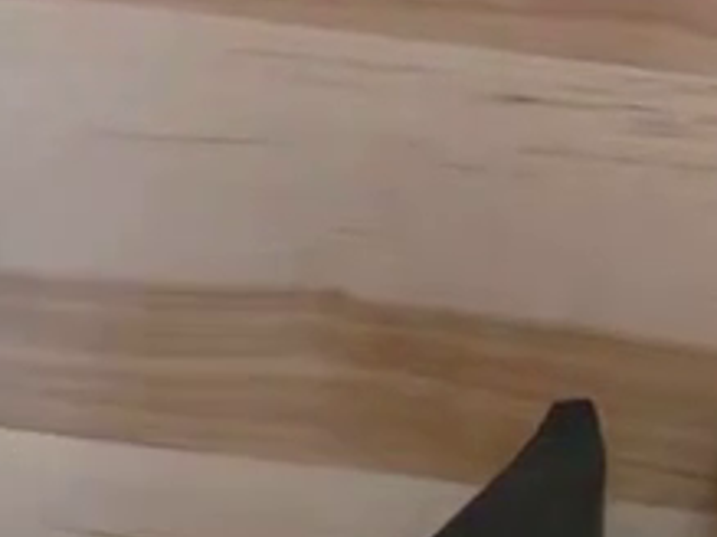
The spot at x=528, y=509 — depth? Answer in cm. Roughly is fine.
8

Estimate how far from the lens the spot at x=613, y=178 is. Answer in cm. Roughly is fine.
10

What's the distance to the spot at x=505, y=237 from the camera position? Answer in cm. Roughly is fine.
10

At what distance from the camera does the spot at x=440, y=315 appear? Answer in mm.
100

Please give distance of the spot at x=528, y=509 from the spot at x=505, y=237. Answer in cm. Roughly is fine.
3

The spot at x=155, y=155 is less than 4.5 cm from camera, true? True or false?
false

